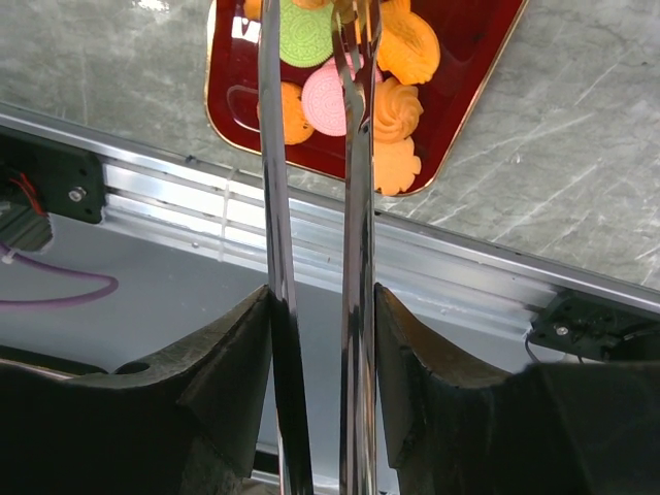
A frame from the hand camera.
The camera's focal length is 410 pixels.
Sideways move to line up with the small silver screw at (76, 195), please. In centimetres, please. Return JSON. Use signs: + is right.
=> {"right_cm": -21.7}
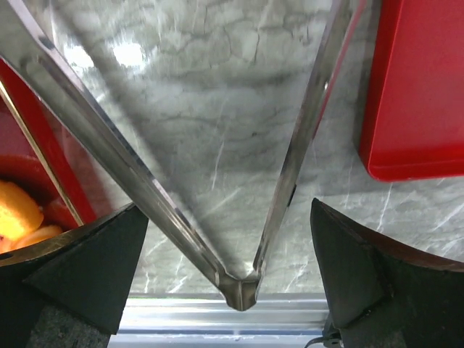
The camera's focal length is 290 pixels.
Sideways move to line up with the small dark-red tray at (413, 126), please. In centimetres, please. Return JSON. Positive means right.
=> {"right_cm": 8.3}
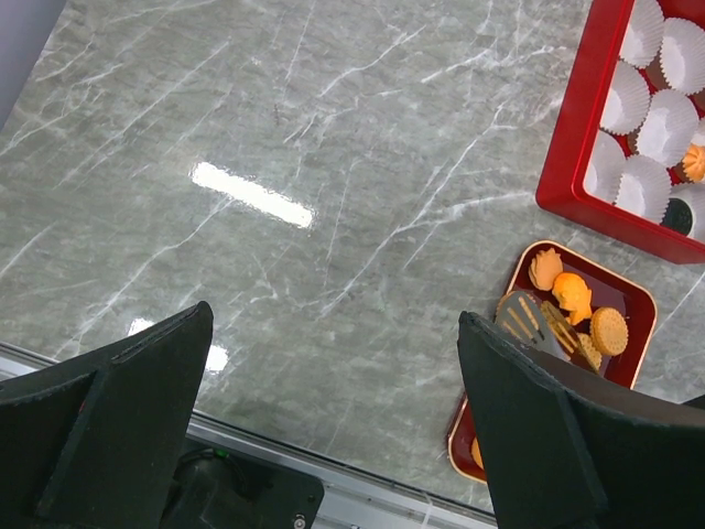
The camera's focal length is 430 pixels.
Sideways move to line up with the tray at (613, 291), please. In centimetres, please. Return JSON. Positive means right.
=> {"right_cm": 27.9}
